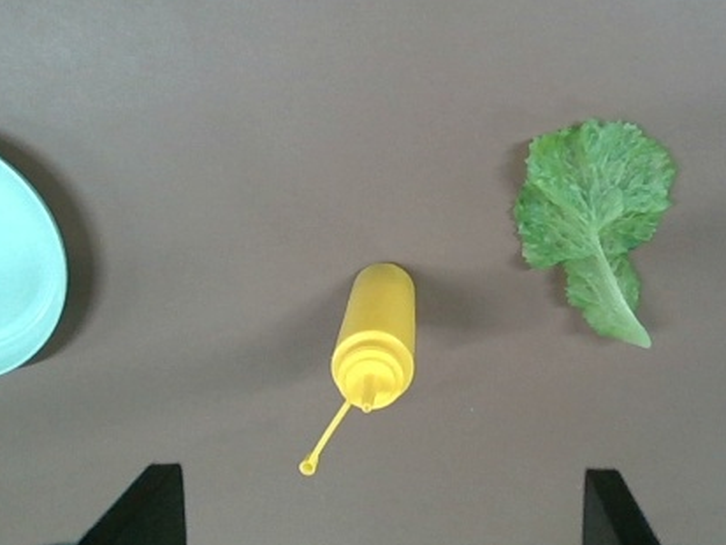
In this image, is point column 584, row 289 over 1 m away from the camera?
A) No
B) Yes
A
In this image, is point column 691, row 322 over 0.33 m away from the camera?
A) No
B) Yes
B
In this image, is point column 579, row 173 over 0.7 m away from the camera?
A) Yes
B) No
B
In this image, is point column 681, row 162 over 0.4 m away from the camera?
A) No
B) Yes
B
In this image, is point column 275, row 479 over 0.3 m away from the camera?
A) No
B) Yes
B
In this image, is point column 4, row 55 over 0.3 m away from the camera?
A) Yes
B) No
A
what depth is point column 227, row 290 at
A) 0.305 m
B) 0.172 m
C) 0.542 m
C
